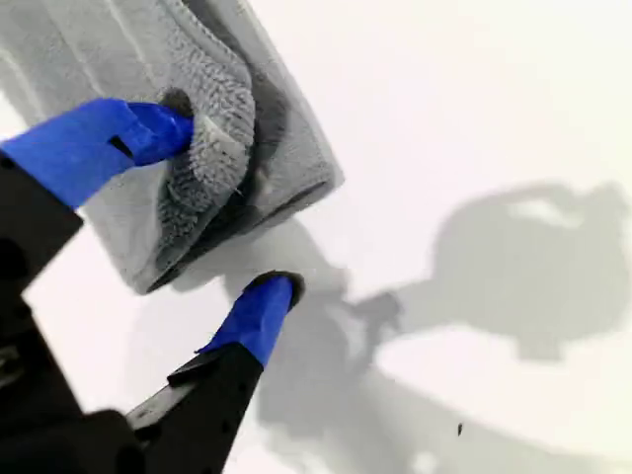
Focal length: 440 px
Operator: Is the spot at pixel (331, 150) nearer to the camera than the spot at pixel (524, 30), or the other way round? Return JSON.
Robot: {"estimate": "spot at pixel (524, 30)"}
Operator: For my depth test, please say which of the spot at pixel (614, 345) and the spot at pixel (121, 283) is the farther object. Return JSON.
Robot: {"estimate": "spot at pixel (121, 283)"}
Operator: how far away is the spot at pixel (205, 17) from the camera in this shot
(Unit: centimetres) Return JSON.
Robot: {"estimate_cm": 14.4}
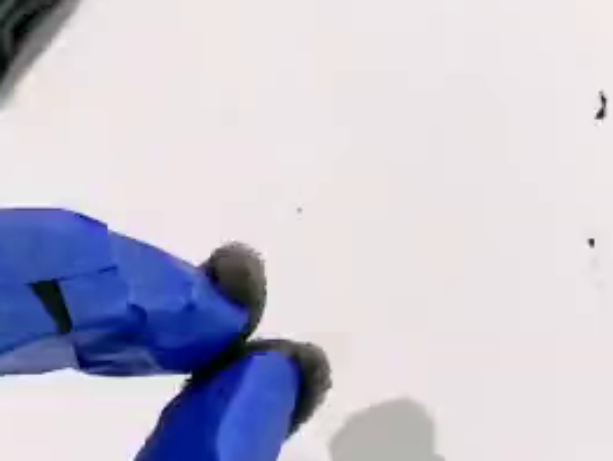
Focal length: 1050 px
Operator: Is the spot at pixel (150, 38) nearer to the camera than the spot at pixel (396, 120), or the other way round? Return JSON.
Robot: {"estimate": "spot at pixel (396, 120)"}
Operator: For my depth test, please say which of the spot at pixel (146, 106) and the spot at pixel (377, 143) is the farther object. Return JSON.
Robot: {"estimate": "spot at pixel (146, 106)"}
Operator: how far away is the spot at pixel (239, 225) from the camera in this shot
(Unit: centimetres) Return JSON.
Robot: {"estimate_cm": 19.6}
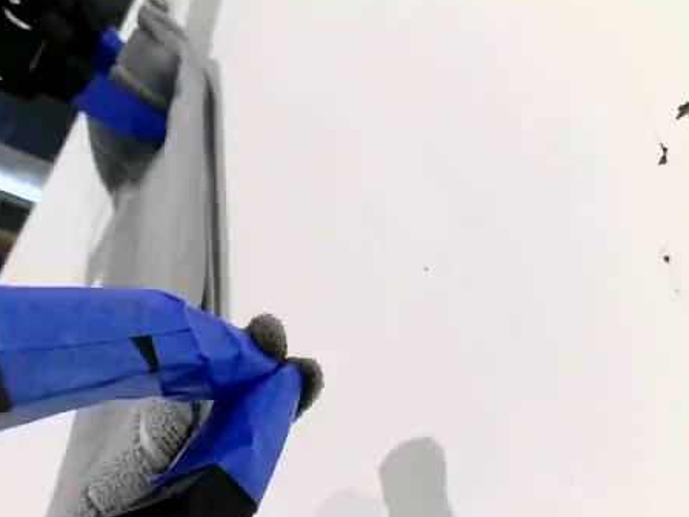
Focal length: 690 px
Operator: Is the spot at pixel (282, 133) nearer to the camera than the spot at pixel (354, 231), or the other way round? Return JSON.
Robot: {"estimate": "spot at pixel (354, 231)"}
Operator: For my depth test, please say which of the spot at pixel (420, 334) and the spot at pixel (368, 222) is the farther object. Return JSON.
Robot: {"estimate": "spot at pixel (368, 222)"}
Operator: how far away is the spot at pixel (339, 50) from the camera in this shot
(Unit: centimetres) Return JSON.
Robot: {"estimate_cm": 24.6}
